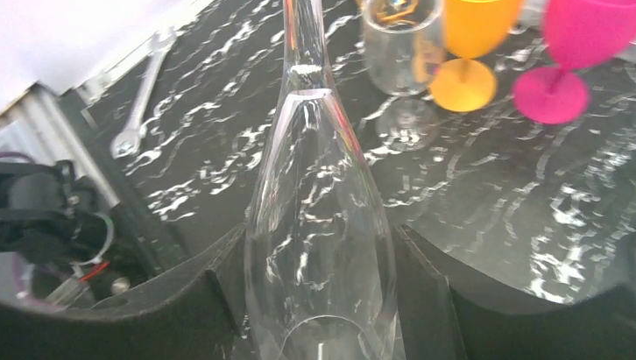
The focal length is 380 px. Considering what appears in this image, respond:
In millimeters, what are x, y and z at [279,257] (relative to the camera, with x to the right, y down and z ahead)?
(-12, 25, 121)

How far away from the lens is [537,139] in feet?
1.312

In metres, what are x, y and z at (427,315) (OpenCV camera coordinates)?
(0.027, 0.033, 0.091)

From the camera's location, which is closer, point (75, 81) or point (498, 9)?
point (498, 9)

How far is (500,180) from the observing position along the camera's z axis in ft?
1.288

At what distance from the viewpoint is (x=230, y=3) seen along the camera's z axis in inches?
23.54

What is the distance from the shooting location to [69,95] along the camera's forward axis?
626 mm

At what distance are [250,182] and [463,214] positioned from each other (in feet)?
0.811

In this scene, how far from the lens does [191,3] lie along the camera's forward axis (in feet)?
2.065

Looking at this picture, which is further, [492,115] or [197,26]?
[197,26]

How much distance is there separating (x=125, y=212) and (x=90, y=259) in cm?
7.0

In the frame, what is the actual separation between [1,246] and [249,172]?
251mm

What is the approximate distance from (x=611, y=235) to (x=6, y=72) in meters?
0.814

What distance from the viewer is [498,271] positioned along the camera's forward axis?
14.17 inches

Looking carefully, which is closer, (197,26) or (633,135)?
(633,135)

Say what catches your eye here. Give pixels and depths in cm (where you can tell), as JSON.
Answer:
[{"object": "clear wine glass", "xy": [320, 233]}, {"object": "wrench", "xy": [140, 118], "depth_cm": 54.5}]

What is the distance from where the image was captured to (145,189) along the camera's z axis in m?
0.498

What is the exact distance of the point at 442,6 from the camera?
0.278 metres
